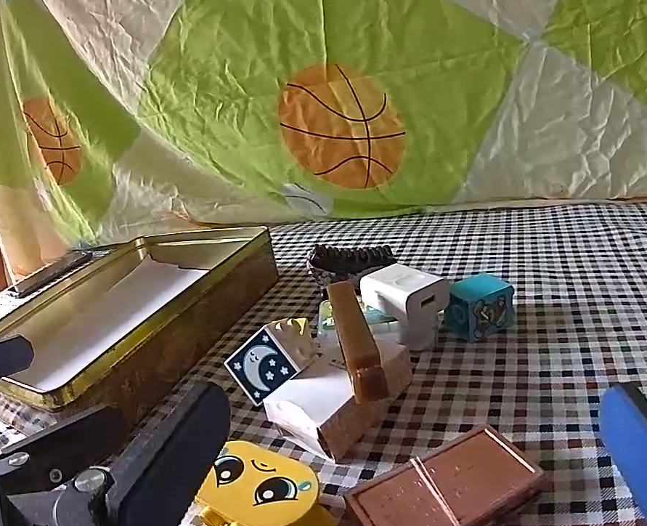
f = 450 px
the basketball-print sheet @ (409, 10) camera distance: 45.0 centimeters
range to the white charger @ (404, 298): 26.0 centimeters
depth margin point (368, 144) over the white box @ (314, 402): 30.9 centimeters
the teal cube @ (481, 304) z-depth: 27.1 centimeters
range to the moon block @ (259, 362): 24.2 centimeters
